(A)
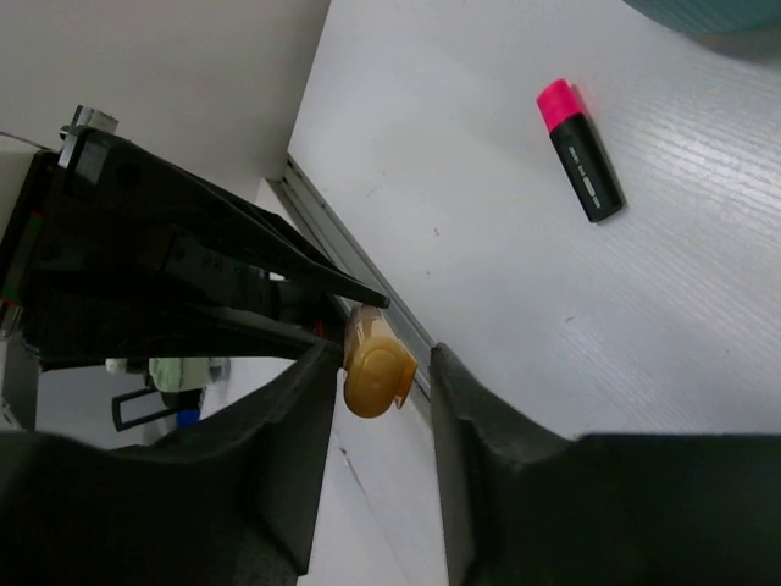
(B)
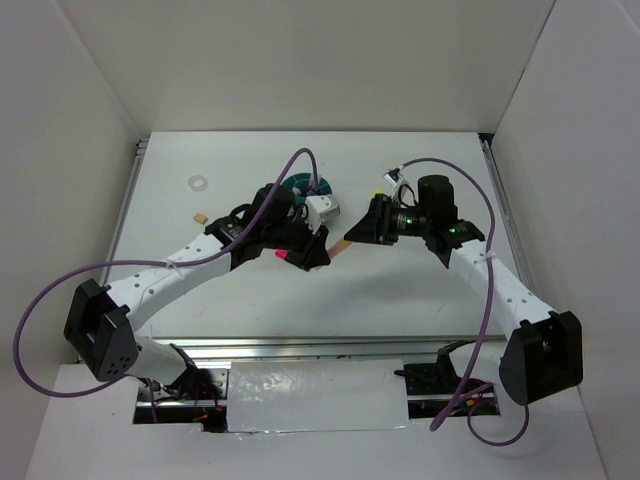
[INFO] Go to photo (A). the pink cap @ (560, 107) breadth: 1.0in.
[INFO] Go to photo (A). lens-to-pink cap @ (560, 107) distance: 13.1in.
